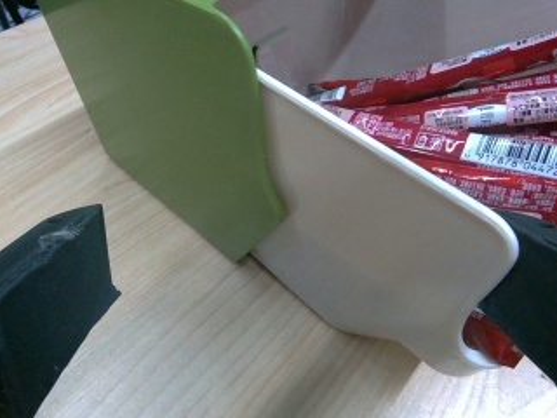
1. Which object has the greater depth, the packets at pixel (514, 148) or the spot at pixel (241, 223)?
the spot at pixel (241, 223)
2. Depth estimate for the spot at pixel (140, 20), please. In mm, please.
approximately 116 millimeters
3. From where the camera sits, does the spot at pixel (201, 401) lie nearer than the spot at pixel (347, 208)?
nope
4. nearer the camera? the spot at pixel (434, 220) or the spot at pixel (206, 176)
the spot at pixel (434, 220)
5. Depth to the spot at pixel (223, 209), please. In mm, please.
approximately 160 millimeters
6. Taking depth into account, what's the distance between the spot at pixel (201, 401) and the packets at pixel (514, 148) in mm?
approximately 154 millimeters
